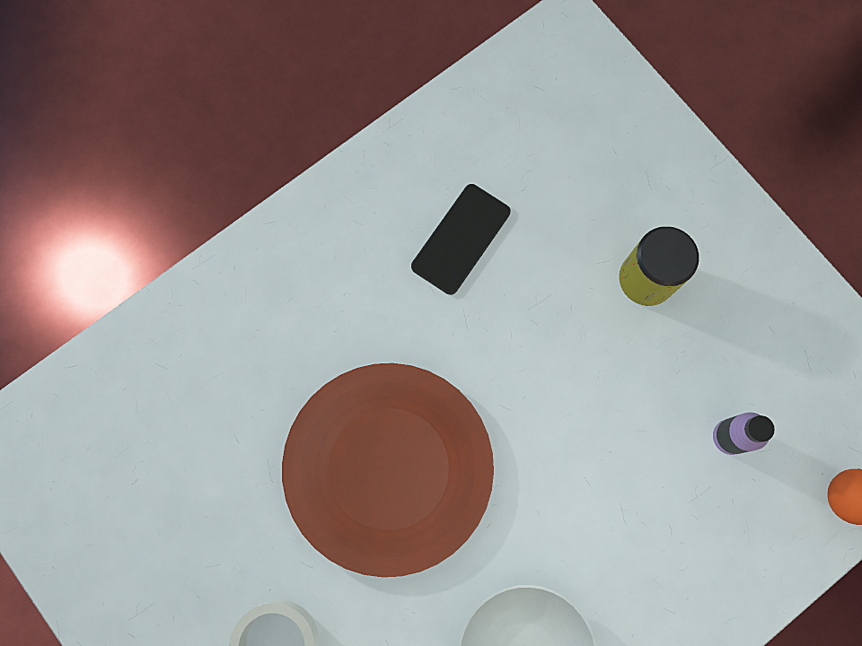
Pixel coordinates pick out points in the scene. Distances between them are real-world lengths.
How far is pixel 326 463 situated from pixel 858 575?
1.37m

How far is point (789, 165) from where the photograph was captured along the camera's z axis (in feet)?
7.02

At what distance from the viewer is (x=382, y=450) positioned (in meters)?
1.14

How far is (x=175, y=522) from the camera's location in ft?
3.68

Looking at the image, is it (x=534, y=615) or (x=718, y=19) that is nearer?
(x=534, y=615)

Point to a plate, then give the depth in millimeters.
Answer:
(387, 470), 1132 millimeters

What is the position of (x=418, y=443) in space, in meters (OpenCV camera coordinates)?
(-0.015, 0.150, 1.139)

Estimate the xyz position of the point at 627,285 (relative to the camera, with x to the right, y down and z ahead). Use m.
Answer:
(0.248, -0.047, 1.157)

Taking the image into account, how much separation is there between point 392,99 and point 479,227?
1065 millimetres

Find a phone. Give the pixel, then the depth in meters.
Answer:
(461, 239), 1.191 meters

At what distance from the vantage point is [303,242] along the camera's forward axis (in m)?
1.20

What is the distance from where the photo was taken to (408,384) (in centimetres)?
114.5

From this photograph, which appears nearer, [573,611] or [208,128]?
[573,611]

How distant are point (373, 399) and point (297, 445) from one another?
10.9cm

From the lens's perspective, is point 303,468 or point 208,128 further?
point 208,128

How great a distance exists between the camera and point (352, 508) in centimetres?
112.2

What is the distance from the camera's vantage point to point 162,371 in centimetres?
116.1

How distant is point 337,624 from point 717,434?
518mm

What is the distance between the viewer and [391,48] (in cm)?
219.5
